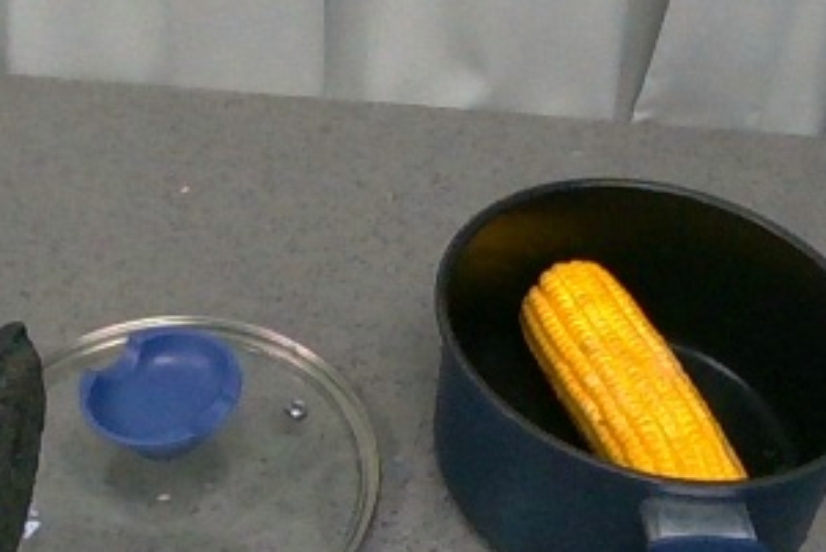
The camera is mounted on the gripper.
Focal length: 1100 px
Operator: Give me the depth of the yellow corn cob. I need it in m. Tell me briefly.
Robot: Roughly 0.425 meters.
